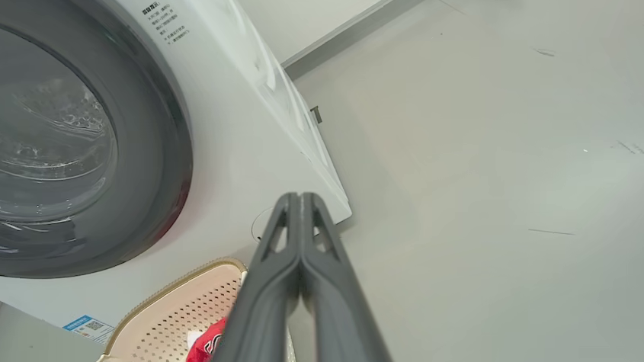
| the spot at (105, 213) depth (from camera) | 470 mm |
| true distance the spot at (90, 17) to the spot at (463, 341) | 526 mm |
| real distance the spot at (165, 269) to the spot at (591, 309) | 570 mm |
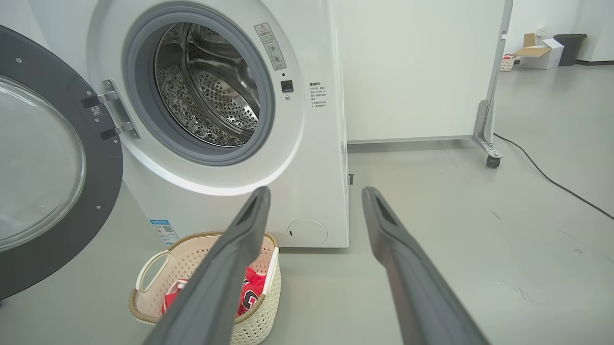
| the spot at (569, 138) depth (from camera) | 991 mm |
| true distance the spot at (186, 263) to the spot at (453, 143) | 1183 mm |
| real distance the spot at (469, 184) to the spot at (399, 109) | 397 mm |
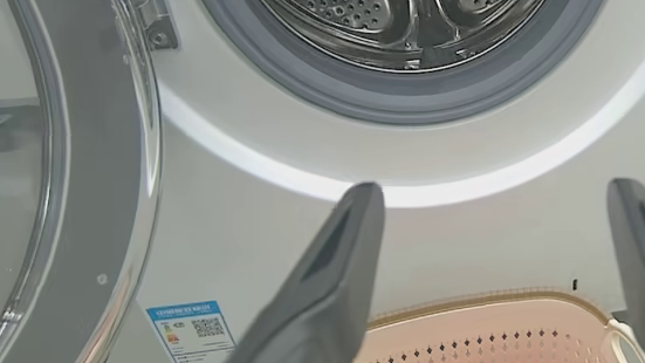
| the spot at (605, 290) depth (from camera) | 573 mm |
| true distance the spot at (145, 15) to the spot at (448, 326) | 351 mm |
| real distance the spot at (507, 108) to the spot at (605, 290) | 244 mm |
